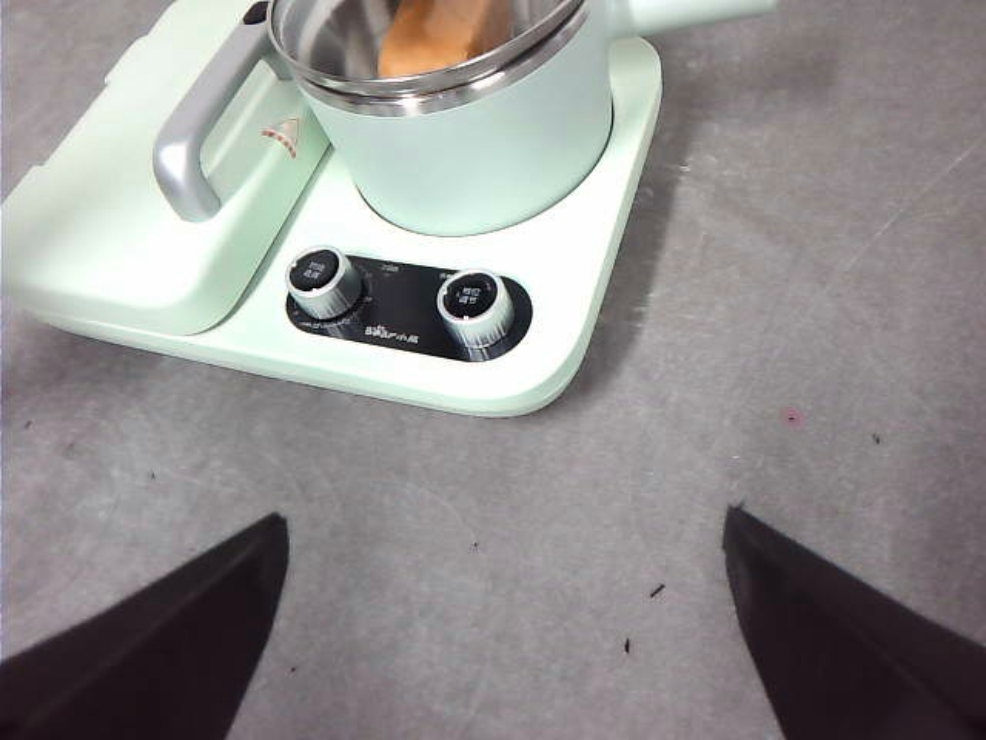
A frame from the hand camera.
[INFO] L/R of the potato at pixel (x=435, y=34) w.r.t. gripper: left
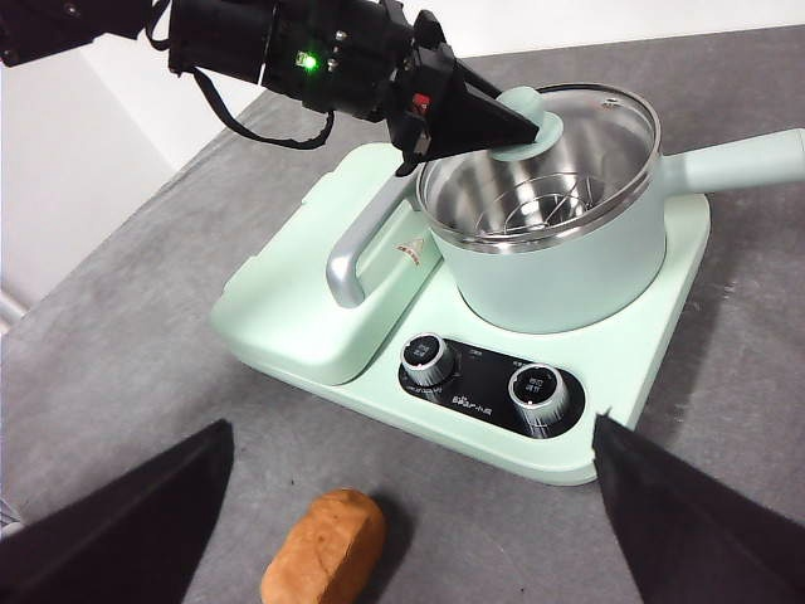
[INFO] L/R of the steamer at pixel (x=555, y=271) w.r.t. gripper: right
